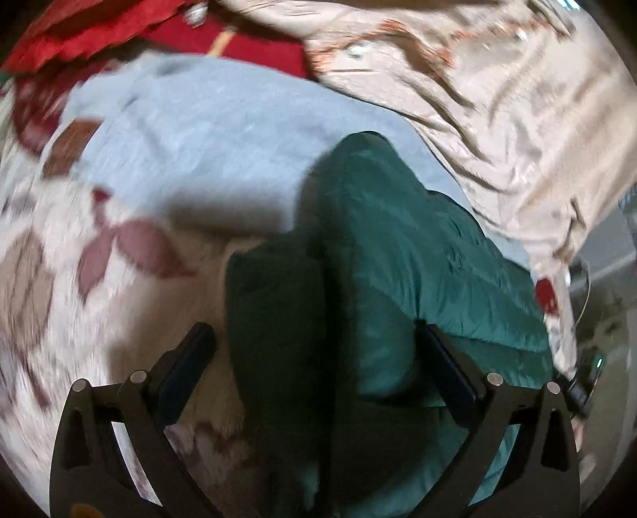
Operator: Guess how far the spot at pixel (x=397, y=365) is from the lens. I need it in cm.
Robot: 8.4
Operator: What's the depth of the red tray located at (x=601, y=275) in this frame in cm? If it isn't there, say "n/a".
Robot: n/a
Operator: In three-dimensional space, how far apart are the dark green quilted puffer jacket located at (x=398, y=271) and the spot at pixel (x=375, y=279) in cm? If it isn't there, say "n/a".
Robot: 1.5
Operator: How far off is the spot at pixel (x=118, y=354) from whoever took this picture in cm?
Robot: 8.7
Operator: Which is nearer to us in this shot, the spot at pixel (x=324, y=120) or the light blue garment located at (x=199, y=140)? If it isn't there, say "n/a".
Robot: light blue garment located at (x=199, y=140)
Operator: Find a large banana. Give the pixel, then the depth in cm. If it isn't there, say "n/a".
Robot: n/a
